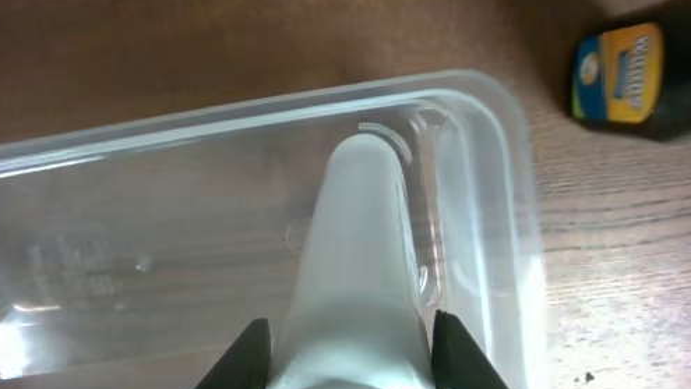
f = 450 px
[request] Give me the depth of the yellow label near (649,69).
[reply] Approx. 15.7 centimetres.
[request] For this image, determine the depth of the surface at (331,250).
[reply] Approx. 10.0 centimetres.
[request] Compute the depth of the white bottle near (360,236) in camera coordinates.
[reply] Approx. 10.5 centimetres.
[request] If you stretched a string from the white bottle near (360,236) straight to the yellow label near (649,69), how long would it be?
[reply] Approx. 12.6 centimetres.
